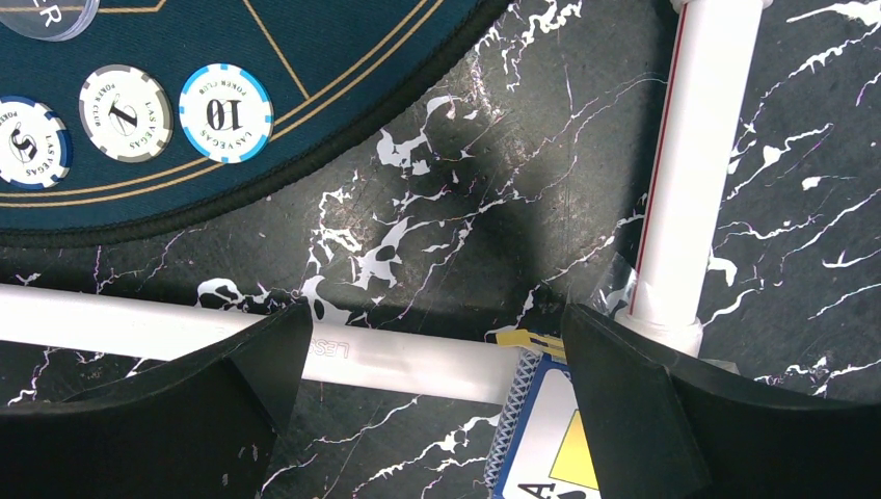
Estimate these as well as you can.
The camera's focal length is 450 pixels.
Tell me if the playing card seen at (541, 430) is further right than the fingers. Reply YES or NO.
YES
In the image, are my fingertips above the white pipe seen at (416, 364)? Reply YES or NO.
YES
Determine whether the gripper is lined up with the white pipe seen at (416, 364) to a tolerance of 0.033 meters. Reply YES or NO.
NO
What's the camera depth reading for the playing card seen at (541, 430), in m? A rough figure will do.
0.16 meters
